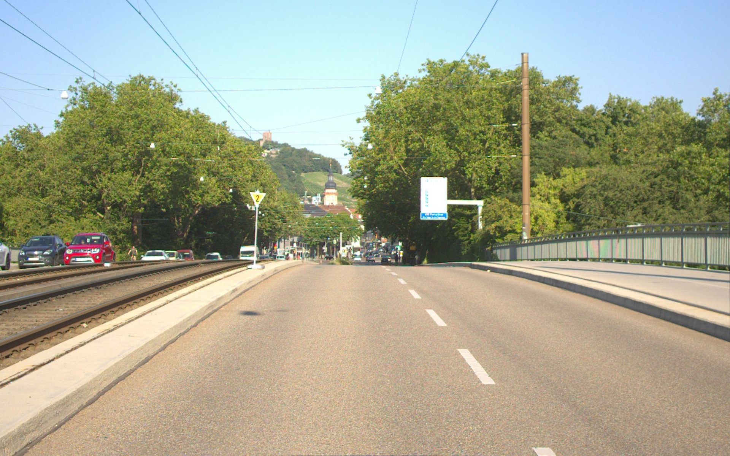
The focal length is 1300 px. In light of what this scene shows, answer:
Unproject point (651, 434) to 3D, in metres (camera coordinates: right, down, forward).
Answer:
(1.98, 1.45, 8.96)

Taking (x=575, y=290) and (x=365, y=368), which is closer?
(x=365, y=368)

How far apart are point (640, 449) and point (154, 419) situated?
3.41 m

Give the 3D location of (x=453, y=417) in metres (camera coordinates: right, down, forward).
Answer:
(0.67, 1.43, 9.65)

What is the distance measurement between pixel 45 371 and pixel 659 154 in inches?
2843

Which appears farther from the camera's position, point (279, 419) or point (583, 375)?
point (583, 375)

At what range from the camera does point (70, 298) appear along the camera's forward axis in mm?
21385

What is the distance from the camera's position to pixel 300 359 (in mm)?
12983

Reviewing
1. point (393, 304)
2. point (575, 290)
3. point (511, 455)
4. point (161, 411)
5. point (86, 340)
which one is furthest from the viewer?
point (575, 290)

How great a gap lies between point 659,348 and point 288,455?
753 cm

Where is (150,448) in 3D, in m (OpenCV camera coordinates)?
(-1.34, 1.41, 8.21)

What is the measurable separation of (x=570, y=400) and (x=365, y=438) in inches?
98.2

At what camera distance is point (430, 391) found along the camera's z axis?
35.8 ft

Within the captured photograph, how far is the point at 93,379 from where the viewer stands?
407 inches

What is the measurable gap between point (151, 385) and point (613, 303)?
12.4m

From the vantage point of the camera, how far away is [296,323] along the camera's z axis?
17131 mm

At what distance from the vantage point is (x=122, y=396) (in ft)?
34.2

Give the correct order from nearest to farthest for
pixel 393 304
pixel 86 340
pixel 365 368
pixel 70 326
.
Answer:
1. pixel 365 368
2. pixel 86 340
3. pixel 70 326
4. pixel 393 304

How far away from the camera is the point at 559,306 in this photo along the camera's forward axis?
20930mm

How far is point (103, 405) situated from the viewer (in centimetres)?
988

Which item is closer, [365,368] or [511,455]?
[511,455]

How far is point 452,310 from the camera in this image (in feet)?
64.8

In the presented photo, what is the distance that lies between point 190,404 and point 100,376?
0.85 metres
